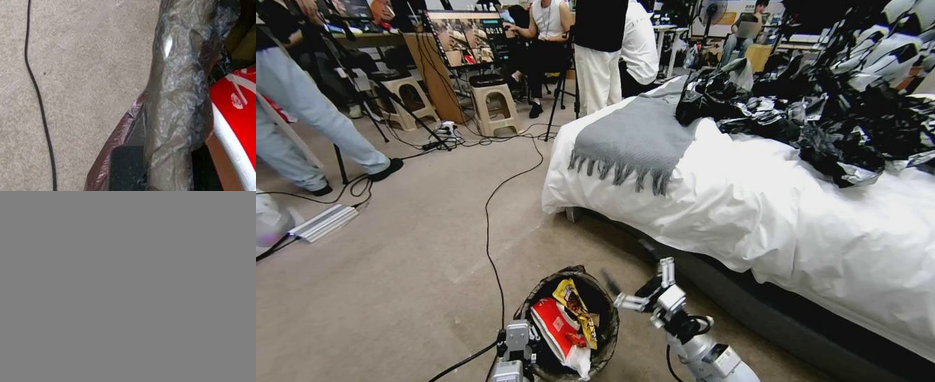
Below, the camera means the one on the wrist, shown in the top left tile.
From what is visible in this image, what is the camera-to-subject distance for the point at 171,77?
11.8cm

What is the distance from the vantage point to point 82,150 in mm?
493

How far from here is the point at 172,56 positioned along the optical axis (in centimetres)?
12.1

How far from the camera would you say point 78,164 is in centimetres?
47.9

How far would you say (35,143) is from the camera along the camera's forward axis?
516mm

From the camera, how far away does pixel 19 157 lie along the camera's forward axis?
50.6cm

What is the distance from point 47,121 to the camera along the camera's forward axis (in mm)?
539

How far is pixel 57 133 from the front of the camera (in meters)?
0.520
